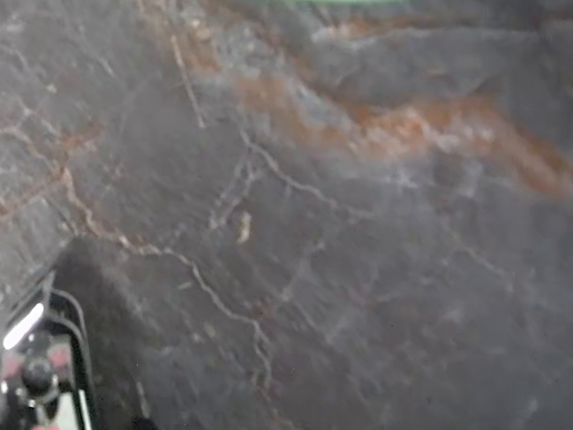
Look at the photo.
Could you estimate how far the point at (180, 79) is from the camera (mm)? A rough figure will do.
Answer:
88 millimetres.
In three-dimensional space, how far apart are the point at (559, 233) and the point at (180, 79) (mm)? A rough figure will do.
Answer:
61 millimetres.
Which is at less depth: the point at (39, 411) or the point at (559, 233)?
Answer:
The point at (39, 411).
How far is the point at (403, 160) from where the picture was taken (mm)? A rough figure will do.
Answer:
100 millimetres.
